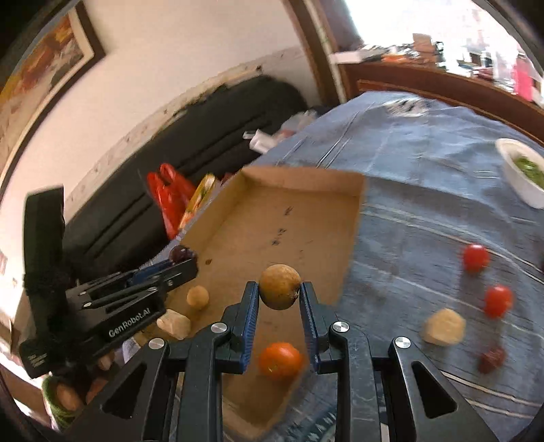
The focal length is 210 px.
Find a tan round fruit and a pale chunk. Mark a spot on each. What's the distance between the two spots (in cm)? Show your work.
Tan round fruit: at (280, 281), depth ≈ 11.3 cm
Pale chunk: at (444, 327), depth ≈ 11.2 cm
Gap across the image ≈ 13.8 cm
Depth gap = 11.3 - 11.2 = 0.1 cm
Total distance = √(gap across the image² + depth gap²) = √(13.8² + 0.1²) = 13.8 cm
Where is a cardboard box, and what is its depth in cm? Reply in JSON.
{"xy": [295, 217], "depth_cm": 27.3}
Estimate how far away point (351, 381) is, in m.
0.048
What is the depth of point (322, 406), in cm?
12.8
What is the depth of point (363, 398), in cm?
4.1
